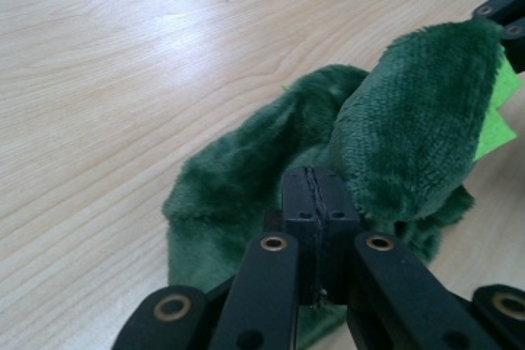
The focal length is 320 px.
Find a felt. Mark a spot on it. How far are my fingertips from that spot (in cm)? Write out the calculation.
Where the fingertips would meet: pixel (302, 196), depth ≈ 11.4 cm
Felt: pixel (379, 126), depth ≈ 9.2 cm
Ahead = object depth - fingertip depth = 9.2 - 11.4 = -2.2 cm
Right of the fingertips ≈ 2.1 cm
Down from the fingertips ≈ -2.2 cm
Distance = √(ahead² + right² + down²) = √((-2.2)² + 2.1² + (-2.2)²) = 3.8 cm
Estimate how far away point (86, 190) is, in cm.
18.3
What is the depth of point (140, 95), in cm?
22.5
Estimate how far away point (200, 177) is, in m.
0.144
